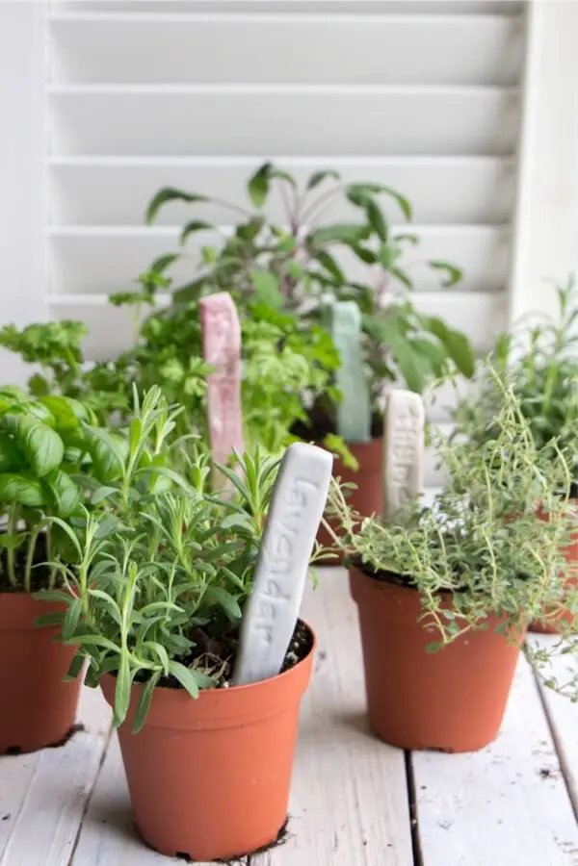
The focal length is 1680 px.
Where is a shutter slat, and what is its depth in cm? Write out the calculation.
Position in the image: (286, 47)
Edge pixels: (55, 51), (521, 51)
Size in pixels = 521 − 55 = 466 px
Actual size ≈ 33.0 cm
Distance = focal length × actual size / size in pixels = 1680 × 33.0 / 466 = 119.0 cm
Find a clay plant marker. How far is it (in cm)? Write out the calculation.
Position in the image: (282, 563)
Edge pixels: (253, 680), (311, 445)
Size in pixels = √((311 − 253)² + (680 − 445)²) = 242 px
Actual size ≈ 10.8 cm
Distance = focal length × actual size / size in pixels = 1680 × 10.8 / 242 = 75.0 cm
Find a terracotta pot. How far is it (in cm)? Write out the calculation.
Position in the image: (213, 764)
Edge pixels: (145, 841), (313, 639)
Size in pixels = √((313 − 145)² + (841 − 639)²) = 263 px
Actual size ≈ 12.0 cm
Distance = focal length × actual size / size in pixels = 1680 × 12.0 / 263 = 76.7 cm
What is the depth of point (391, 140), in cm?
121.9
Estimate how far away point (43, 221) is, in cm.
118.9
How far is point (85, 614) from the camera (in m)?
0.755
